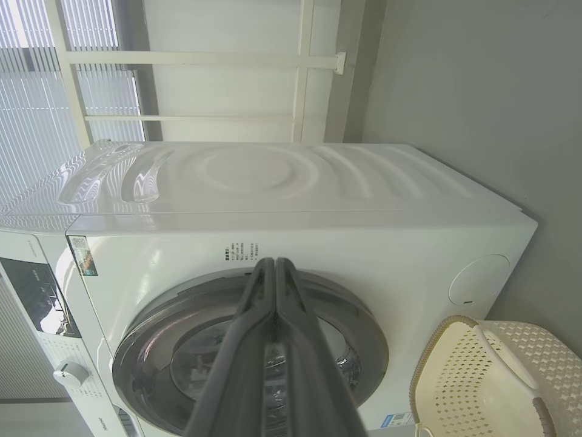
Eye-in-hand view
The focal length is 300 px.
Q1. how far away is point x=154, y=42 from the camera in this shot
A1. 108.2 cm

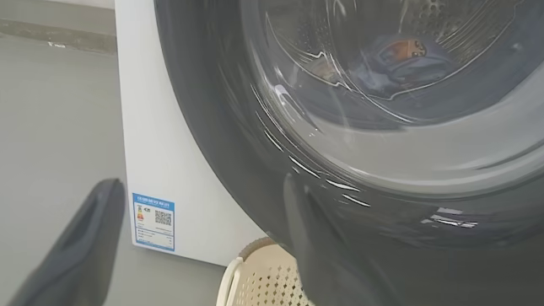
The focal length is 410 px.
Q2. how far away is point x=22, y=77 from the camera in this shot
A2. 108.3 cm

